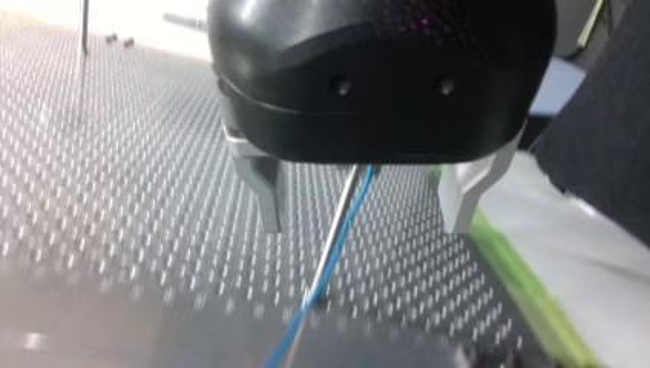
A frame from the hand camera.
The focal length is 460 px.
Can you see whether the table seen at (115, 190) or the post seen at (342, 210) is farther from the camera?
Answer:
The table.
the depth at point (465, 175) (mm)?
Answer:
Around 157 millimetres.
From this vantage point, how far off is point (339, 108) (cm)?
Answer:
Around 8 centimetres.
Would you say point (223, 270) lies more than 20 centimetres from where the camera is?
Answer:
Yes.
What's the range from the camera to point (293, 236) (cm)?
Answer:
Around 42 centimetres.
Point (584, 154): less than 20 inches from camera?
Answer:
No.
